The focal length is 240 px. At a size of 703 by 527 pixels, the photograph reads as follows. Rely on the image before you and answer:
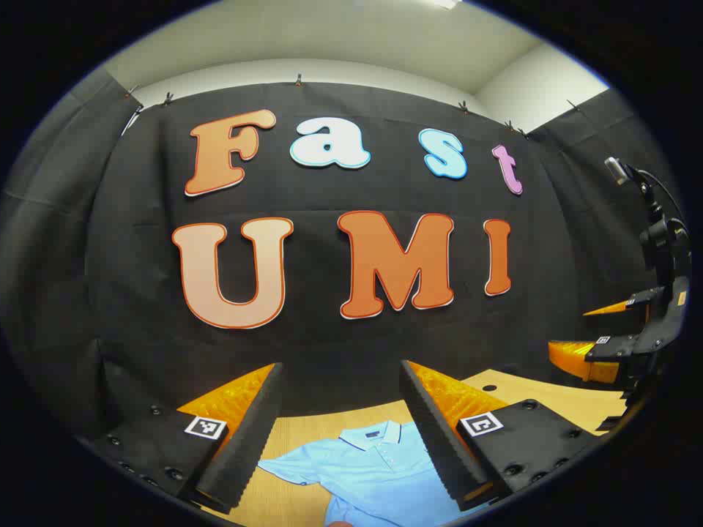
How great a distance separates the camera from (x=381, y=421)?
564 mm

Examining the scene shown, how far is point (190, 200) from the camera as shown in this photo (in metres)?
0.566

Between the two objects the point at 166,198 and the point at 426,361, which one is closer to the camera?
the point at 166,198

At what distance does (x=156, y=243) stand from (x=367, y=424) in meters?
0.902

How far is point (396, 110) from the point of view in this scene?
69.1cm

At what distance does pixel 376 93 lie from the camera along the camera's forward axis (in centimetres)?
68.0

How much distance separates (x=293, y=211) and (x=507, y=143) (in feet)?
3.468

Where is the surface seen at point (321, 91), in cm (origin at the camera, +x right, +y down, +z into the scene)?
(-10.1, -71.9, 63.5)

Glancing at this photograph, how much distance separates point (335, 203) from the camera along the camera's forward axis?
0.644 m

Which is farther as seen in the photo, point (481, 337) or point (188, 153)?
point (481, 337)

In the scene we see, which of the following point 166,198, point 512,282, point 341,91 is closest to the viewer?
point 166,198

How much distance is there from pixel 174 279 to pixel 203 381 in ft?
1.249

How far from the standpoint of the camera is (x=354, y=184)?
0.656 meters

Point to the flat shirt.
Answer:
(378, 468)

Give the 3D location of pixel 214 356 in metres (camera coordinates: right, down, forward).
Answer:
(-0.407, 0.318, 0.564)

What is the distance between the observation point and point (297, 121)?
62.1 cm

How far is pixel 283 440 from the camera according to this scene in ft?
1.493

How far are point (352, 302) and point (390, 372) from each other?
1.008 feet
